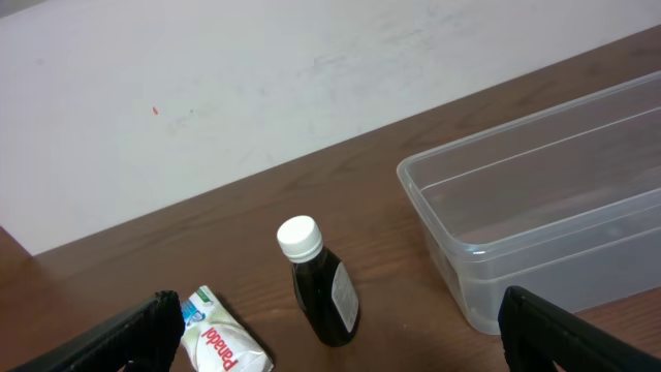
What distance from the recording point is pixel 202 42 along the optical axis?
51.4 centimetres

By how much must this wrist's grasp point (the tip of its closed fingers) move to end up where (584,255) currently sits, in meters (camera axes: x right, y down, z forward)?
(0.158, 0.010, 0.113)

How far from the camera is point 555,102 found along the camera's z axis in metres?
0.50

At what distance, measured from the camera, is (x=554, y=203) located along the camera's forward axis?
335 mm

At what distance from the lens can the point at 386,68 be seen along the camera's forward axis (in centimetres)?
57.0

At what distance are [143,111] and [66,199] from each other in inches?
9.06

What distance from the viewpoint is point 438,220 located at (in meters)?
0.24

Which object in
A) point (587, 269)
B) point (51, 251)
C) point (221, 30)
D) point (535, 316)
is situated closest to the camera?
point (535, 316)

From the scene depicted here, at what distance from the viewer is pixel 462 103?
23.45 inches

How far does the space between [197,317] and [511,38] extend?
0.64 m

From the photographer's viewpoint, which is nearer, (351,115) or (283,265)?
(283,265)

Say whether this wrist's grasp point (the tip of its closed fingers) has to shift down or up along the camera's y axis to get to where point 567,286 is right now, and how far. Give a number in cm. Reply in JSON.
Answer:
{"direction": "down", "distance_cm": 3.3}

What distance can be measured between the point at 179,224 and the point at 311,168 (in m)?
0.24

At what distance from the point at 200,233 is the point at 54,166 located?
0.989ft

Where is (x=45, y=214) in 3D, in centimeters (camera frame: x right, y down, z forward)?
(-52.4, 5.1, 60.5)

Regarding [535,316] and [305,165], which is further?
[305,165]

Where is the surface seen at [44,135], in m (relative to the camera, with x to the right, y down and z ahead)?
(-0.473, -0.083, 0.545)

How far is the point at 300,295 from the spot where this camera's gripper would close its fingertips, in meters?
0.17

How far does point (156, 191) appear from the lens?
24.18 inches

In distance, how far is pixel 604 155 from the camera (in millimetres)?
324

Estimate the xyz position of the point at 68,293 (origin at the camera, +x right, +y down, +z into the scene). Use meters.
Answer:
(-0.387, 0.157, 0.486)

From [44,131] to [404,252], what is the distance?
0.60m

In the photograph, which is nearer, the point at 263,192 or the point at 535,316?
the point at 535,316

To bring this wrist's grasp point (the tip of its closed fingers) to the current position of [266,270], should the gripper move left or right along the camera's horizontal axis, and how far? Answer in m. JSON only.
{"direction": "left", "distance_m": 0.076}

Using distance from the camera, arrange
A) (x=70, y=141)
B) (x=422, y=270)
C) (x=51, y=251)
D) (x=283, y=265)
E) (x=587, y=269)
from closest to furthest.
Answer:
(x=587, y=269), (x=422, y=270), (x=283, y=265), (x=70, y=141), (x=51, y=251)

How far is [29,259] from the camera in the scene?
634 mm

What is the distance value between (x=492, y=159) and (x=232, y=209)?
392mm
